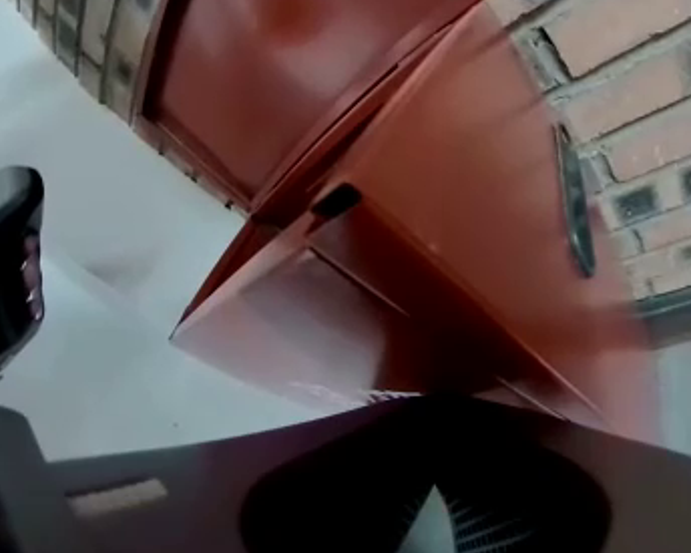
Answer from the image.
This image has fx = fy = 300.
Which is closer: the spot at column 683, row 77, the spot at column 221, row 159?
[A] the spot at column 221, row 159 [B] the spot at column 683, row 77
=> B
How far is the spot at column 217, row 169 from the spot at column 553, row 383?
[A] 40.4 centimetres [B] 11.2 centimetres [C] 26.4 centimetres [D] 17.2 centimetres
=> A
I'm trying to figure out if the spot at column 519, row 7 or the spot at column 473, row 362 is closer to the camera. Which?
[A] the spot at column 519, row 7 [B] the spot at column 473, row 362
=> B
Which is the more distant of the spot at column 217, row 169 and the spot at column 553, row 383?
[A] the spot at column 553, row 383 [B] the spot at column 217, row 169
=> B
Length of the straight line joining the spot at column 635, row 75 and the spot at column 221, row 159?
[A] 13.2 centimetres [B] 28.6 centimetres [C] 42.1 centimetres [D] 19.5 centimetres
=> C
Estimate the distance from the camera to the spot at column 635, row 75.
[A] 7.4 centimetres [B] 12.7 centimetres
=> B
